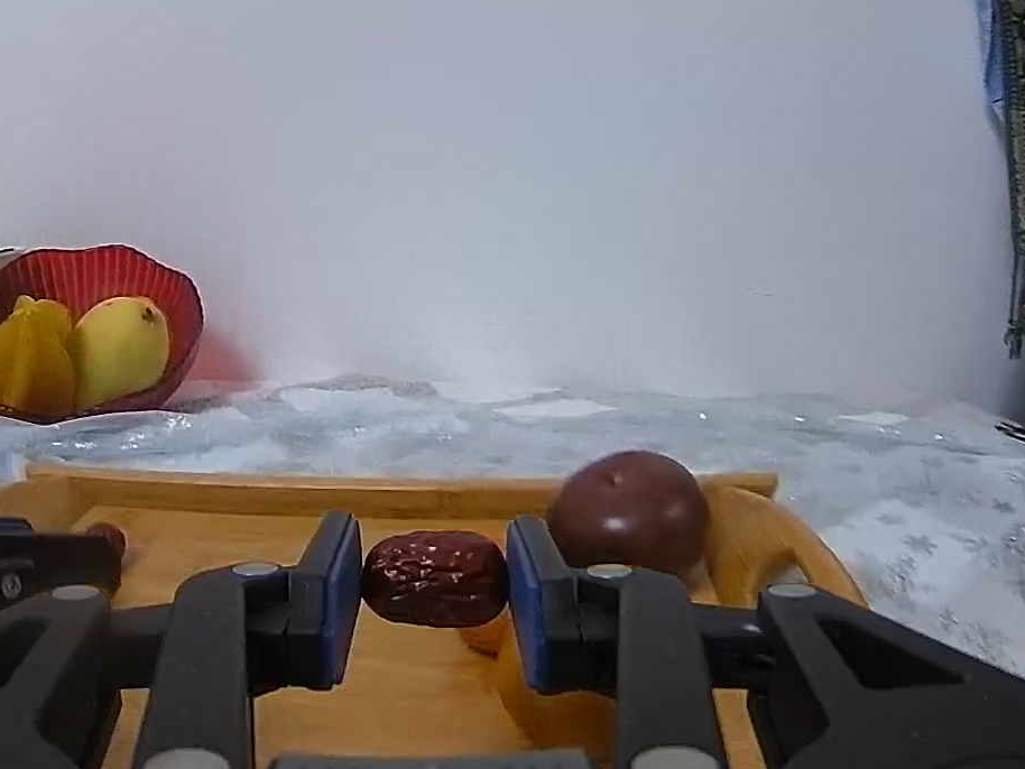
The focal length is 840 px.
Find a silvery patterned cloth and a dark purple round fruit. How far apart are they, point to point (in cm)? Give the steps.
Silvery patterned cloth: at (1007, 547), depth ≈ 31.3 cm
Dark purple round fruit: at (634, 507), depth ≈ 29.3 cm
Gap across the image ≈ 19.8 cm
Depth gap = 31.3 − 29.3 = 2.0 cm
Total distance = √(gap across the image² + depth gap²) = √(19.8² + 2.0²) = 19.9 cm
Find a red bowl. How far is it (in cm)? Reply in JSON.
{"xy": [85, 275], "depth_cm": 68.0}
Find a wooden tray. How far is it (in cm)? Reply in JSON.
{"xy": [416, 694], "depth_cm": 25.3}
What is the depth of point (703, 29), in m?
0.619
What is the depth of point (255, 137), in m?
0.701
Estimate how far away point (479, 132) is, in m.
0.669
